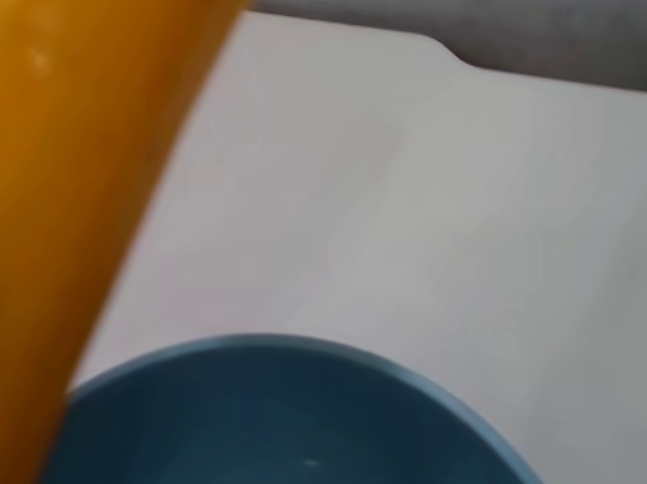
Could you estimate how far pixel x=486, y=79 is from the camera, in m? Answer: 0.52 metres.
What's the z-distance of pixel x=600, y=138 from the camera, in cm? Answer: 46 centimetres.
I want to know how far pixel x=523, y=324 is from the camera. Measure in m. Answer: 0.40 metres.
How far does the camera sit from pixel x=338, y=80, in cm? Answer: 57 centimetres.
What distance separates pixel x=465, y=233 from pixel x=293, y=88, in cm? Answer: 19 centimetres.
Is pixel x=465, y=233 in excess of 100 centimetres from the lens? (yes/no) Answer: No.
